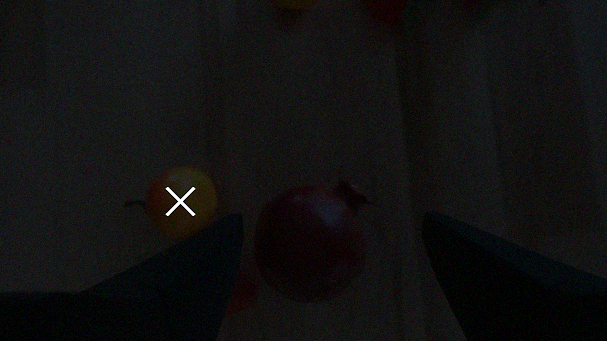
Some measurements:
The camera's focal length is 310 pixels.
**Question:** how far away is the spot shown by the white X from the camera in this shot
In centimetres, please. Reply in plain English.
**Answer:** Its depth is about 13.2 cm.

